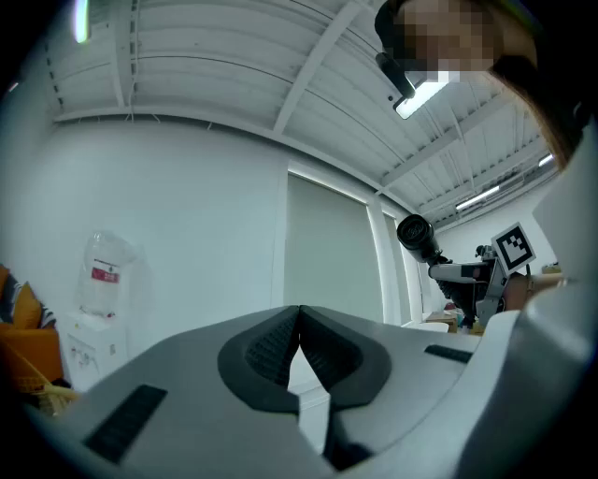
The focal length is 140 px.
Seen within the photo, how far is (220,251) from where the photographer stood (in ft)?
3.324

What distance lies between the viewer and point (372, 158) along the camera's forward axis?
2097mm

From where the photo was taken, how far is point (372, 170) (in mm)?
2347

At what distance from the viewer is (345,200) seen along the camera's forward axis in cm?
238.7

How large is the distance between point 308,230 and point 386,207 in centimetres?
213.9

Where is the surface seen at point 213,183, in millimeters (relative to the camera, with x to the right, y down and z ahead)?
(-817, -521, 1162)

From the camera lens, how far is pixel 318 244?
178.2 cm

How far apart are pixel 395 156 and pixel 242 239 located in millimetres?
2753

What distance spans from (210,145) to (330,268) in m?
2.070

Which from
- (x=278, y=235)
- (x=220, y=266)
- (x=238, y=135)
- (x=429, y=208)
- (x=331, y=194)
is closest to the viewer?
(x=220, y=266)

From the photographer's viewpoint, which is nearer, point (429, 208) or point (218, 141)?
point (218, 141)

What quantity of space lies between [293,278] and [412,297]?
117.52 inches

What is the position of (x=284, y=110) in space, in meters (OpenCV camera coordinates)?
(-0.178, -1.469, 1.284)

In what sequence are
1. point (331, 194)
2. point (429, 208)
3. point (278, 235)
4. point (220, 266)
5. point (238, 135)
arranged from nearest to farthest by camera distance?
point (220, 266)
point (278, 235)
point (238, 135)
point (331, 194)
point (429, 208)

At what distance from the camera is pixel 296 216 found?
176.3 cm

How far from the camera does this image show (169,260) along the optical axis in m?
0.814

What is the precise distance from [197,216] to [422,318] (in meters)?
4.706

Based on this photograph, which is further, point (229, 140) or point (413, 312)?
point (413, 312)

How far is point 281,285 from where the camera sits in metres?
1.150

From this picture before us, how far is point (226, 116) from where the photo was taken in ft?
4.058

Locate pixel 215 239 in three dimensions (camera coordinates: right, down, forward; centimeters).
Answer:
(-67.1, 0.8, 102.0)

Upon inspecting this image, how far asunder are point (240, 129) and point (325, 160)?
4.239 feet
